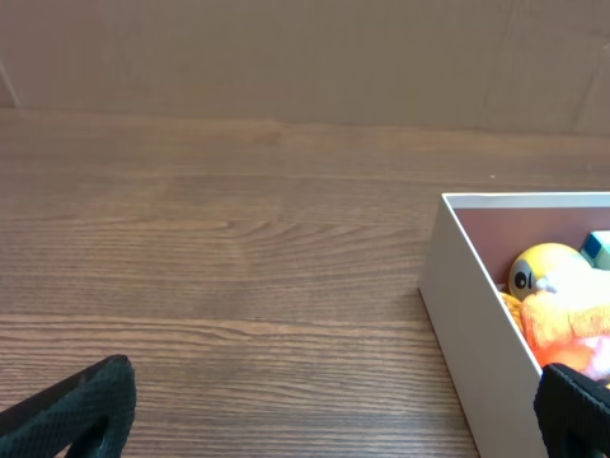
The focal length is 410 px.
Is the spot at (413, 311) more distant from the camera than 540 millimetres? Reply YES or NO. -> NO
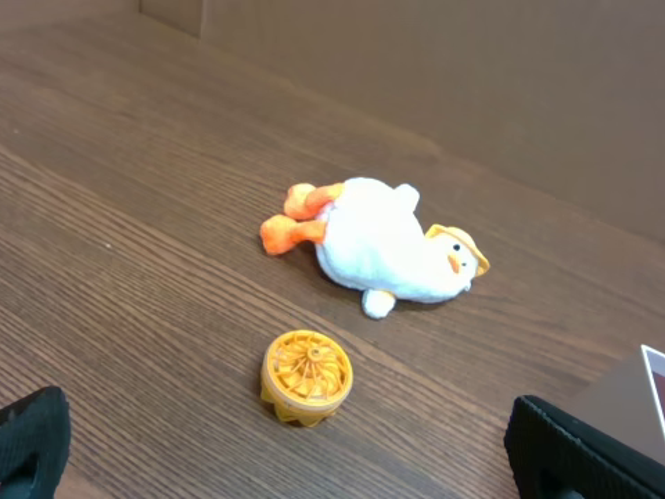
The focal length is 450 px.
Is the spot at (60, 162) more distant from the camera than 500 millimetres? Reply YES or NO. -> NO
